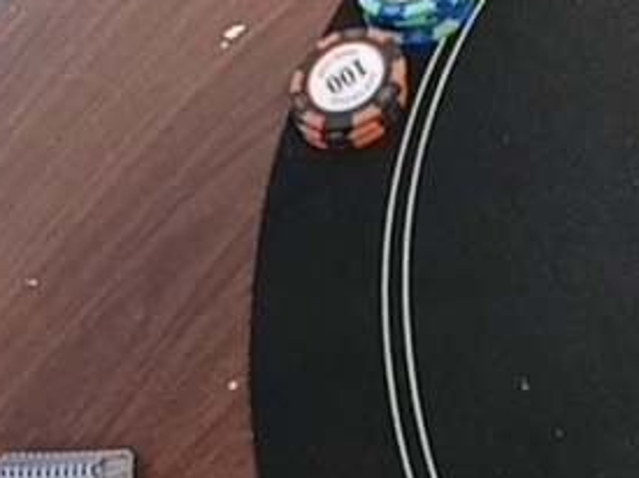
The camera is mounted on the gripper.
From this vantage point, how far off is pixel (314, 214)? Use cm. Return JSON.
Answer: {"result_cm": 25.1}
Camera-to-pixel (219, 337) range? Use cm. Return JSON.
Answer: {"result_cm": 25.3}
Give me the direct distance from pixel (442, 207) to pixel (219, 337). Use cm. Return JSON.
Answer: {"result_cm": 8.3}
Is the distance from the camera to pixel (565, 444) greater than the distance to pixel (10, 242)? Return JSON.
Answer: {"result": false}
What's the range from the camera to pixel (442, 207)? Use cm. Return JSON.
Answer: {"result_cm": 23.3}
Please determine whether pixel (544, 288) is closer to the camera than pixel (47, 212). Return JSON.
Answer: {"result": true}
